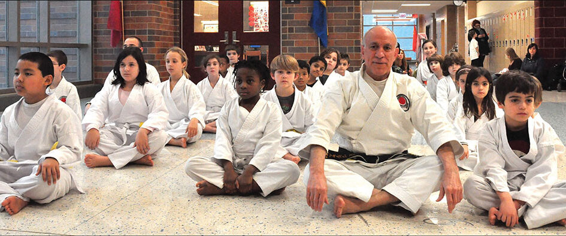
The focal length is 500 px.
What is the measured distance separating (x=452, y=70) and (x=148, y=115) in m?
3.03

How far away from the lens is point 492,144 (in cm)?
224

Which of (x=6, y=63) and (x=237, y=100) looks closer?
(x=237, y=100)

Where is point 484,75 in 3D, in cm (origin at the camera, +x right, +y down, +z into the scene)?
(131, -27, 325)

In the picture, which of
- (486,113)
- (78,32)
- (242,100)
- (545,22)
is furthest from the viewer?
(545,22)

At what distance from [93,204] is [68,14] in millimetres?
6711

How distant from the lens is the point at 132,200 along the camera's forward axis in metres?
2.47

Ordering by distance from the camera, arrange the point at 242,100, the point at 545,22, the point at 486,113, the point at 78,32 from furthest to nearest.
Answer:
the point at 545,22 → the point at 78,32 → the point at 486,113 → the point at 242,100

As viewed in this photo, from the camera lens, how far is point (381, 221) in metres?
2.10

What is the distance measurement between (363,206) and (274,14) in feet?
21.6

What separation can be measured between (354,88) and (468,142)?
1317 millimetres

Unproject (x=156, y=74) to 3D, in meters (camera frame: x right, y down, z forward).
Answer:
(-1.28, -0.44, 5.04)

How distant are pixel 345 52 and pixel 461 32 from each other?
10.2 meters

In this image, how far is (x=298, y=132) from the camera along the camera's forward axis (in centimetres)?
368

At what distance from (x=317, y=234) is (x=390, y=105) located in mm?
719

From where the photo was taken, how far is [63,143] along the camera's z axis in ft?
8.02

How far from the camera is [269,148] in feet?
8.62

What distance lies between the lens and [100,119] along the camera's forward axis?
3441mm

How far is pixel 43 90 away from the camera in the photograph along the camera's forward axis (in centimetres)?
248

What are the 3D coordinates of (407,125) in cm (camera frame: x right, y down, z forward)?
(59, 4, 237)

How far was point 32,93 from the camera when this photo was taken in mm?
2447

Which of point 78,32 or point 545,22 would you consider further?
point 545,22

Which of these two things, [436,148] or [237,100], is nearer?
[436,148]
